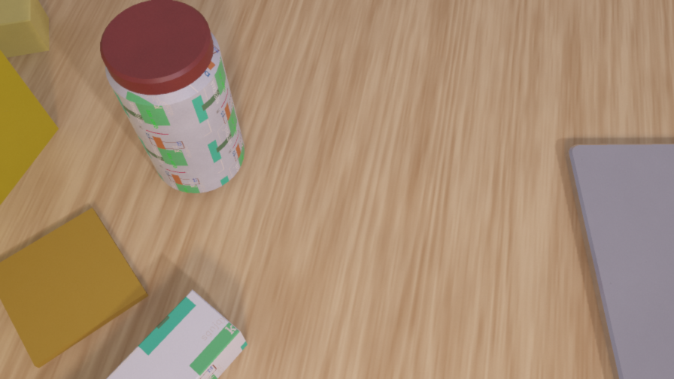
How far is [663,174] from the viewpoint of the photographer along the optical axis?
0.470 m

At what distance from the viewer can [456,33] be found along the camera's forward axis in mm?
552

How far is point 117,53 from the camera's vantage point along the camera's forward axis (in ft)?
1.173

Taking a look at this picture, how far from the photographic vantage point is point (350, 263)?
0.447 m

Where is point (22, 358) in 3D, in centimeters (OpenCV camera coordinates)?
(-21.8, 11.7, 41.4)

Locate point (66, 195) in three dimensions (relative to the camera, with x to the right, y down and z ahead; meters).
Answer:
(-0.214, 0.004, 0.473)

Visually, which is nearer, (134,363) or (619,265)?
(134,363)

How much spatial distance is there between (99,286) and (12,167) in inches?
4.94

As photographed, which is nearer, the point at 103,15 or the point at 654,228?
the point at 654,228

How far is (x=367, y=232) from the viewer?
1.506ft

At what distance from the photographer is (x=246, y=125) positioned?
0.504 meters

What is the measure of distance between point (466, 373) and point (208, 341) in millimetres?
176

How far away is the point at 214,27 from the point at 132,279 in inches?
9.84

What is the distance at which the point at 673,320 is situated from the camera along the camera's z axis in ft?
1.365

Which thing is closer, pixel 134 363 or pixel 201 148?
pixel 134 363

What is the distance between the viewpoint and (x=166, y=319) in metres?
0.388

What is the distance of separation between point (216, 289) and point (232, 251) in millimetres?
31
